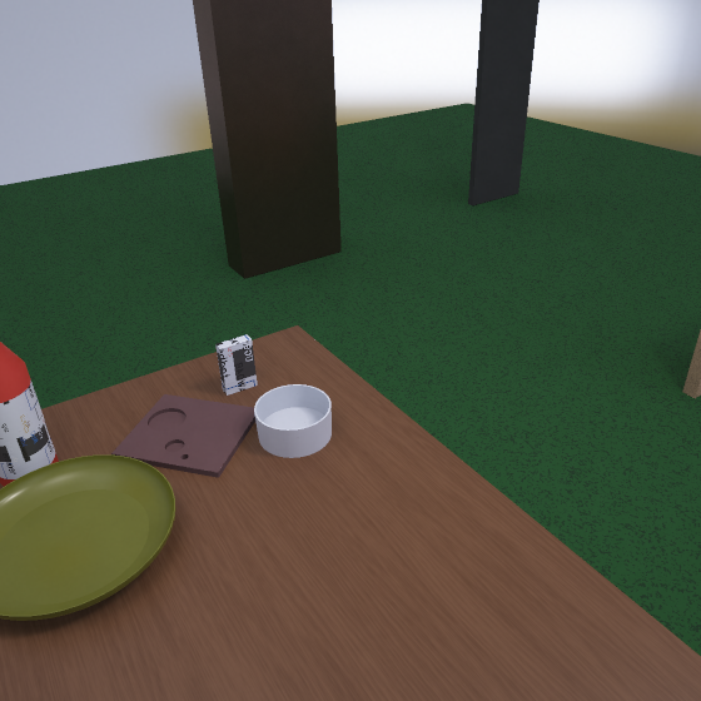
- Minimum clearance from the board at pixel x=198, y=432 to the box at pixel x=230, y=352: 0.025 meters
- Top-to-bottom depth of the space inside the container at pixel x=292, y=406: 0.033 meters
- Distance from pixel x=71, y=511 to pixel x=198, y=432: 0.166 meters
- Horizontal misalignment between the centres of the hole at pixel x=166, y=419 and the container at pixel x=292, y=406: 0.164 meters
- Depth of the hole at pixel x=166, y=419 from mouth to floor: 0.005 meters
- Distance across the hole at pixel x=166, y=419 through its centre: 0.047 meters
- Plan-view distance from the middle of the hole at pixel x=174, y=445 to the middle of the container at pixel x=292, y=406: 0.143 meters
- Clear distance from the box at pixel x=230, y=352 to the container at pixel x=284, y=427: 0.075 meters
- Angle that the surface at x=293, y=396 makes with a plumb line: 2°
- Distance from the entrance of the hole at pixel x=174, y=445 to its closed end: 0.005 meters
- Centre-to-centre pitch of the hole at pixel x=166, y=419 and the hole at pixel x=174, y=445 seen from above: 0.056 meters
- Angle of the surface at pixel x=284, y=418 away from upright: 90°
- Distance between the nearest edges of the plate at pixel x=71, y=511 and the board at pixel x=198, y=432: 0.025 meters
